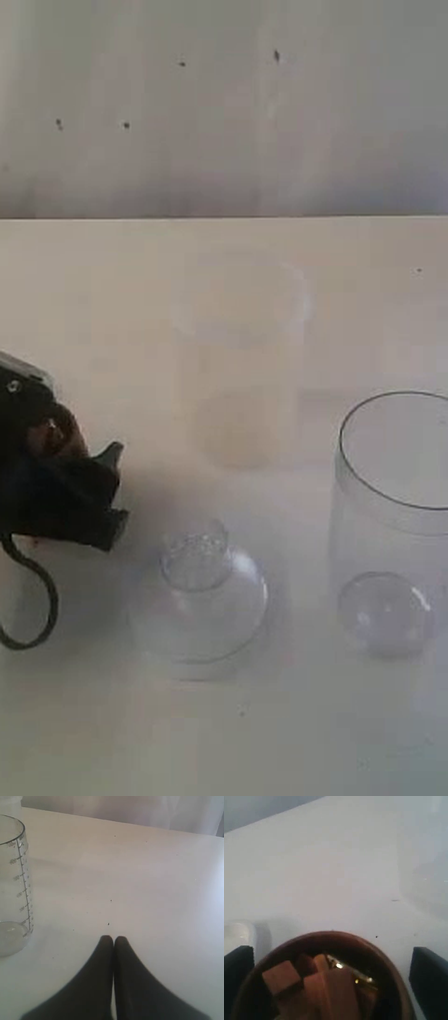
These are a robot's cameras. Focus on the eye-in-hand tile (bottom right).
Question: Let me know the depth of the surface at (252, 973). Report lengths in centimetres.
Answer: 10.3 centimetres

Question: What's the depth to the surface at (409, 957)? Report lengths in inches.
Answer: 7.0 inches

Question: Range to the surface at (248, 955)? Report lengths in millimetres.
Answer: 111 millimetres

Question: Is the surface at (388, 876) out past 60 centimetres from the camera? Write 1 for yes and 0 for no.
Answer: 0

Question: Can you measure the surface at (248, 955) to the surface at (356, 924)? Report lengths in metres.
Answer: 0.117 metres

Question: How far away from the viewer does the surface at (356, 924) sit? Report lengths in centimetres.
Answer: 21.0 centimetres

